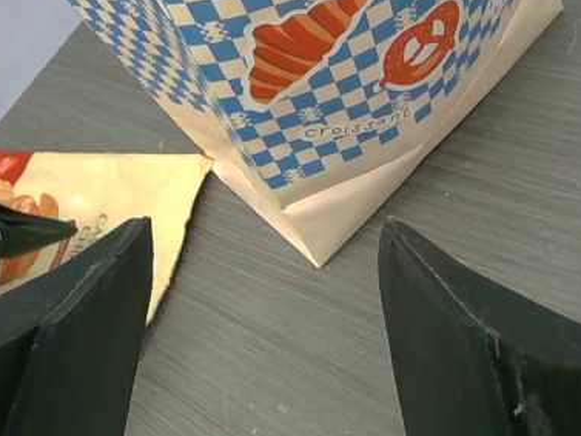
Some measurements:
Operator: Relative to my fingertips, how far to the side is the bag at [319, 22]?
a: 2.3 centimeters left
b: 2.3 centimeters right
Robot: b: 2.3 centimeters right
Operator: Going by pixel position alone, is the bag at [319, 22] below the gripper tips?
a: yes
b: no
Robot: b: no
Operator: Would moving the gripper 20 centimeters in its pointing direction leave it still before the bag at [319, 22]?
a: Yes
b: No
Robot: b: No
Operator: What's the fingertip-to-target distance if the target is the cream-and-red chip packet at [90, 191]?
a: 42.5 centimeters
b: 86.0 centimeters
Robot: a: 42.5 centimeters
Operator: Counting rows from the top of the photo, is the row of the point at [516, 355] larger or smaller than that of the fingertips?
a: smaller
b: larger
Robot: b: larger
